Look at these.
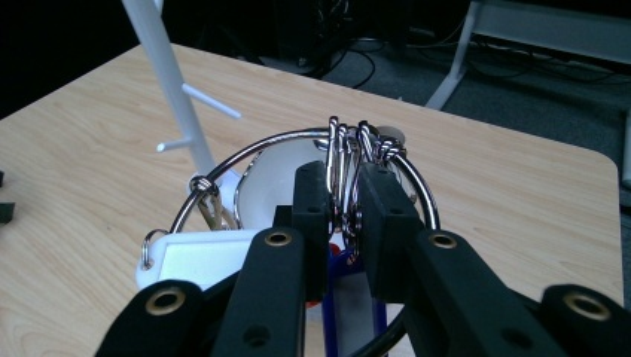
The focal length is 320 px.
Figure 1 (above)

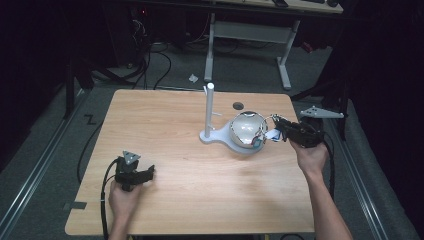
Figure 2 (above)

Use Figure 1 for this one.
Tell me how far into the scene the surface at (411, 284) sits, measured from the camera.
approximately 7.6 centimeters

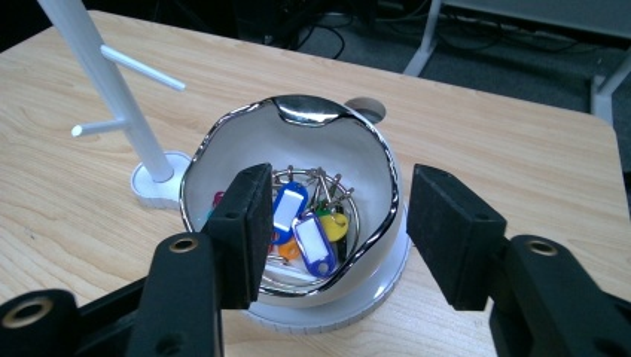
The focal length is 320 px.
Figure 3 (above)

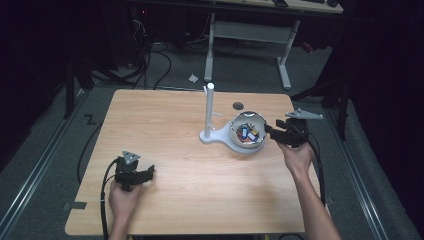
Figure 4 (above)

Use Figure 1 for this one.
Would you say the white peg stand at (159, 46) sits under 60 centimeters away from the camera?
yes

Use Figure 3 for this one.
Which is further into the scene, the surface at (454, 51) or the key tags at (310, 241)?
the surface at (454, 51)

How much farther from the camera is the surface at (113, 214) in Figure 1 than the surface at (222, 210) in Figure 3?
28.5 centimeters

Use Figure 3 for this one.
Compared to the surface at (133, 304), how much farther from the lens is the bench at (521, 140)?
approximately 26.0 centimeters

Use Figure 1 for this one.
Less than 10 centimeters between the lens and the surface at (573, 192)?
no

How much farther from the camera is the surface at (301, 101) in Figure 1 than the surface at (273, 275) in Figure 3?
27.1 centimeters

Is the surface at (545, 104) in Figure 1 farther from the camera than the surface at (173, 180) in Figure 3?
yes

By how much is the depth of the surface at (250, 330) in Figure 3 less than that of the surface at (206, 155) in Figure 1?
10.1 centimeters

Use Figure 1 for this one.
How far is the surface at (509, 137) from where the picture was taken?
approximately 40.1 centimeters

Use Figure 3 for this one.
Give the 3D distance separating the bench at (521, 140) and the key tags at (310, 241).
approximately 25.1 centimeters

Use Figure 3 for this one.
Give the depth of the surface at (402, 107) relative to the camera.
approximately 36.6 centimeters

